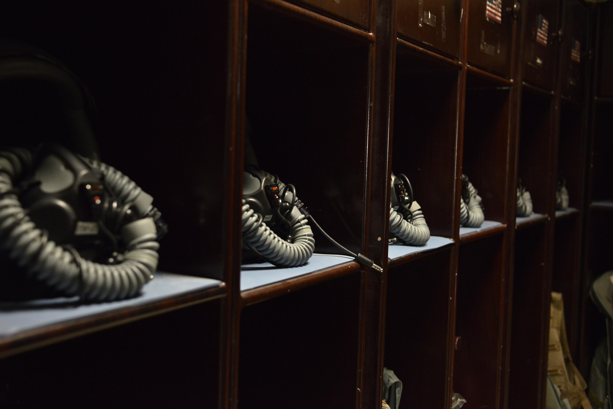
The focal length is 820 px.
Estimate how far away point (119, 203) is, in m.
1.642
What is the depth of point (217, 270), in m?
1.705
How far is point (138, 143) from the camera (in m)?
1.787
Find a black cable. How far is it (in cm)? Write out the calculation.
Position in the image: (351, 253)
Opposite edges: (307, 216), (382, 272)
Size in pixels = sqrt((382 - 307)^2 + (272 - 216)^2) = 94 px
True size: about 24.4 cm
Depth = focal length * true size / size in pixels = 820 * 24.4 / 94 = 212.9 cm
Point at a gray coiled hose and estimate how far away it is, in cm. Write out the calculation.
Position in the image: (275, 242)
Opposite edges: (242, 219), (312, 253)
Size in pixels = sqrt((312 - 242)^2 + (253 - 219)^2) = 78 px
True size: about 18.7 cm
Depth = focal length * true size / size in pixels = 820 * 18.7 / 78 = 196.6 cm
